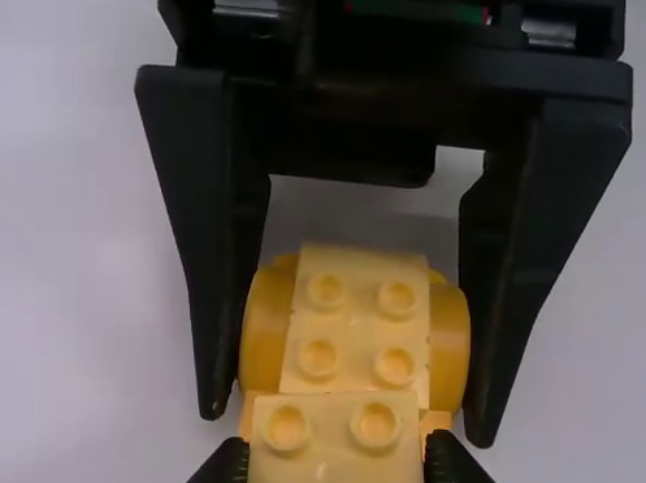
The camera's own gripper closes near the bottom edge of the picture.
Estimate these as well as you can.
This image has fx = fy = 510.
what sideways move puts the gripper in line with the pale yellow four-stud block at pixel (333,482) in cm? Roughly 0.1 centimeters to the left.
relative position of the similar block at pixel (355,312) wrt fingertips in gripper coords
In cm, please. Roughly 0.4 centimeters to the right, 1.5 centimeters up and 3.0 centimeters forward.
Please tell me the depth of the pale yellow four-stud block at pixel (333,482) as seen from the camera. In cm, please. The depth is 9.1 centimeters.
